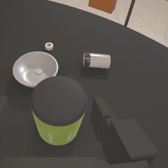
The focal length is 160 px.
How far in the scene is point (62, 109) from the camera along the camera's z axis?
186mm

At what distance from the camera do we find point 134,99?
0.347m

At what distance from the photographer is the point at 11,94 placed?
0.306 m

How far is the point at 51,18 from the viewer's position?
1.592ft

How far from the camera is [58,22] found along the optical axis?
18.72 inches

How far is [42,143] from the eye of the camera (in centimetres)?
26.1

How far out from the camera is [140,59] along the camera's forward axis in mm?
428
